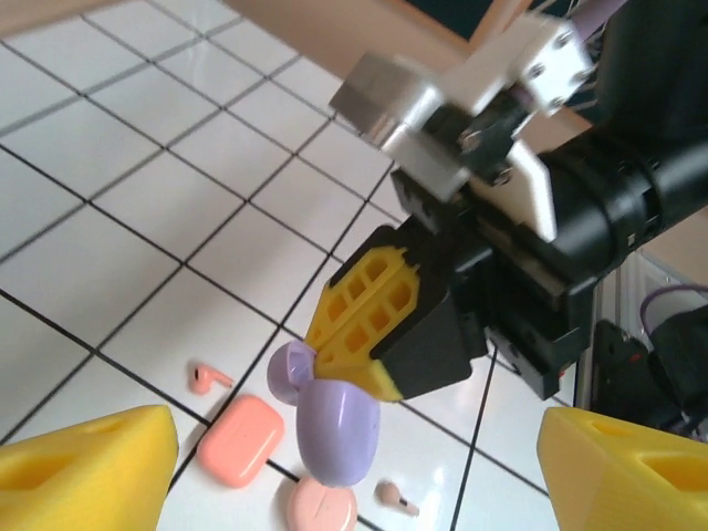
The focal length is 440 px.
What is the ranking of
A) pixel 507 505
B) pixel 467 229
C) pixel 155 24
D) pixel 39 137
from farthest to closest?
pixel 155 24, pixel 39 137, pixel 507 505, pixel 467 229

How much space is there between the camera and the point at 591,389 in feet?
1.553

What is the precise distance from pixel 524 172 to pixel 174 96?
46.4 centimetres

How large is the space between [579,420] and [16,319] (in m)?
0.361

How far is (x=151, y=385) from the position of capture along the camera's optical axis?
31.6cm

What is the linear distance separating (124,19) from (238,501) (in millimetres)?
558

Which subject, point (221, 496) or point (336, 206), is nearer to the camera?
point (221, 496)

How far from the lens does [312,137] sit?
539 mm

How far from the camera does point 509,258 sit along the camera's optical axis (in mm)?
156

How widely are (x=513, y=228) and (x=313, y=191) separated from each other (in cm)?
34.8

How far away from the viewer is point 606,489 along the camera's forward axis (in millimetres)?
68

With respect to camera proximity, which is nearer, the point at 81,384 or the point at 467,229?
the point at 467,229

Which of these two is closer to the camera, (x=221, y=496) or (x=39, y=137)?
(x=221, y=496)

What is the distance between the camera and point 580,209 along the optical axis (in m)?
0.170

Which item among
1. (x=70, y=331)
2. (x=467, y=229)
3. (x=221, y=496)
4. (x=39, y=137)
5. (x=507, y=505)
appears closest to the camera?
(x=467, y=229)

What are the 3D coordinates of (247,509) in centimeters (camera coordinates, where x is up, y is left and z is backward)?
(-16.4, 7.1, -29.6)

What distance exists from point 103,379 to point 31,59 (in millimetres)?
356

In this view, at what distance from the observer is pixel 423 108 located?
12.0 cm

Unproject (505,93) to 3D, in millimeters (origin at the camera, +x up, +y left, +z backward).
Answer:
(46, -40, -115)

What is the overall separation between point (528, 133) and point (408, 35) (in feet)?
0.741

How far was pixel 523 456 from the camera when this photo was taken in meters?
0.400

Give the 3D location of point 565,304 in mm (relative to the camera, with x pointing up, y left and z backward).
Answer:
(-12, -70, -142)

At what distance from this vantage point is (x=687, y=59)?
0.451ft
